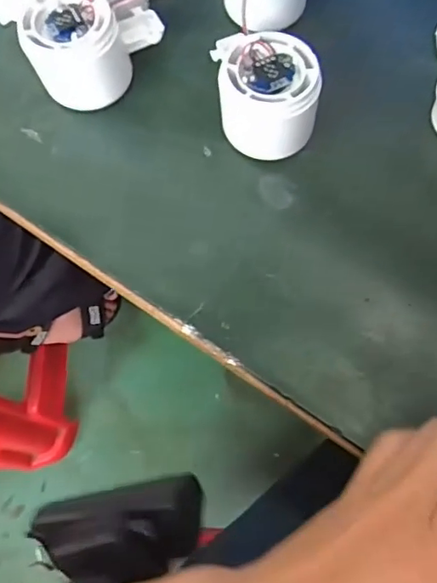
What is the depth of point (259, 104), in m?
0.29
